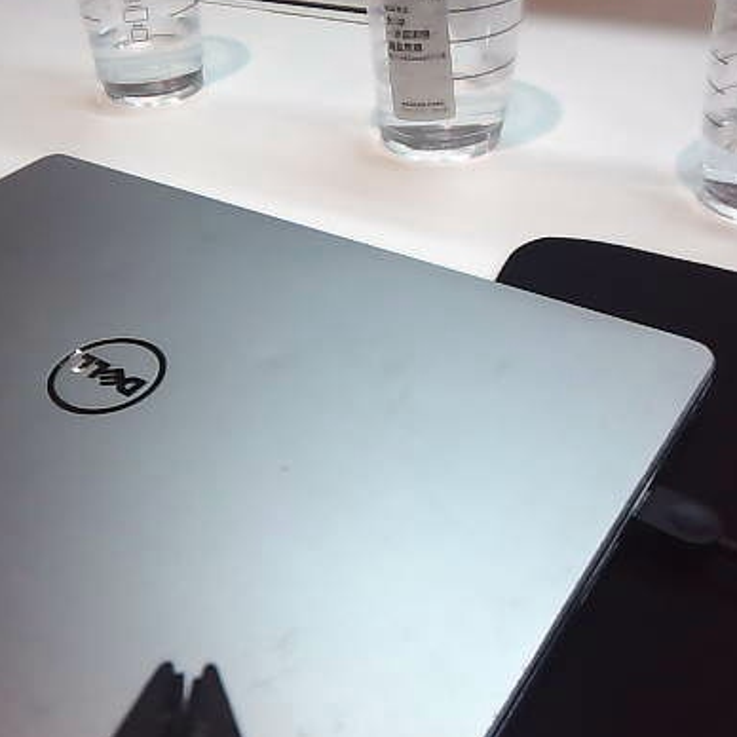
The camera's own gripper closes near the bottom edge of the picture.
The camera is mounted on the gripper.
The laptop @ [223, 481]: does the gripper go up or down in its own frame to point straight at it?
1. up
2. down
2.
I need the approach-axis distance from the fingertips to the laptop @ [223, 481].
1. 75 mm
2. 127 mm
2.
